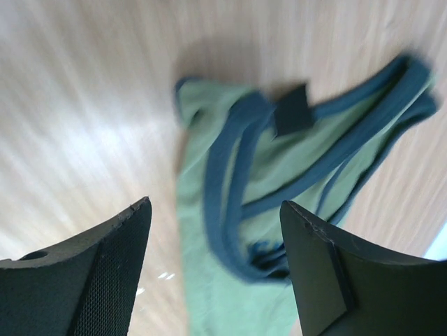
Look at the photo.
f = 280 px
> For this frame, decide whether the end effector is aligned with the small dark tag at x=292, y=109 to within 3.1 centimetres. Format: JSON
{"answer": false}
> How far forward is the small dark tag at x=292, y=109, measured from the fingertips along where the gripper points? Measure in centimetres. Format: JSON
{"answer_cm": 9.0}
